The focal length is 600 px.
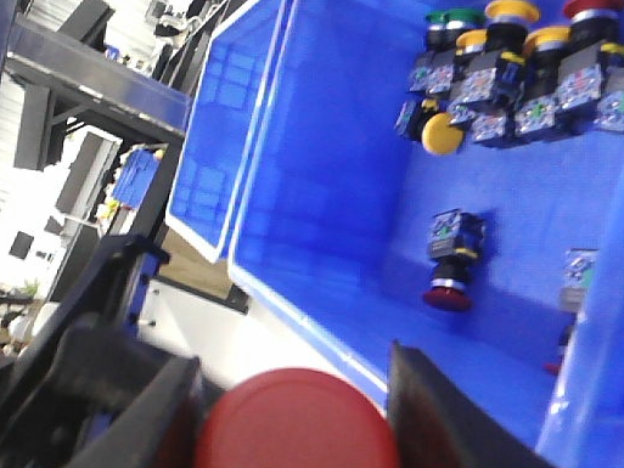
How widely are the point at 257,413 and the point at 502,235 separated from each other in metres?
0.400

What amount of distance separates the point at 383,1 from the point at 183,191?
1.609 feet

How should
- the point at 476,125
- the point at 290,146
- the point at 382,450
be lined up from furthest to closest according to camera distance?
1. the point at 290,146
2. the point at 476,125
3. the point at 382,450

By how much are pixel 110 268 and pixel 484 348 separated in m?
0.330

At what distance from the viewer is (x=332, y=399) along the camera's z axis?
0.109m

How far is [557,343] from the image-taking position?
0.400 meters

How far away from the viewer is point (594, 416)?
18.5 cm

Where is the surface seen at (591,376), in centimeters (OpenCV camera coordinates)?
(8.3, 4.2, 18.4)

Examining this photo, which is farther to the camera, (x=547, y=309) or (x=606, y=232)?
(x=547, y=309)

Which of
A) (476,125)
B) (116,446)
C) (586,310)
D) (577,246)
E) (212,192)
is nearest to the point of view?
(116,446)

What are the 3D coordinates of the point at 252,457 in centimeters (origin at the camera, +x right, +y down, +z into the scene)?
(-1.0, 3.8, 10.3)

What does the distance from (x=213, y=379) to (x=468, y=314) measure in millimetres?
339

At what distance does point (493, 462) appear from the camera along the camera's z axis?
76mm

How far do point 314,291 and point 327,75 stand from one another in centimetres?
20.7

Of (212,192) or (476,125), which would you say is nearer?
(476,125)

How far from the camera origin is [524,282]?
440 millimetres

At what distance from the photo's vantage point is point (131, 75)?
975 millimetres

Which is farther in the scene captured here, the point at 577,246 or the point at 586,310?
the point at 577,246

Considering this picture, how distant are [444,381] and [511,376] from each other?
32.5 centimetres

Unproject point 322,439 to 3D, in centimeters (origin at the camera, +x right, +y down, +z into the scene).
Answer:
(0.2, 3.6, 10.5)

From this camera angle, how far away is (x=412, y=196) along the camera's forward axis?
1.959 feet

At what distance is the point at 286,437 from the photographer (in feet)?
0.345

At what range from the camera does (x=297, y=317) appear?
0.412m
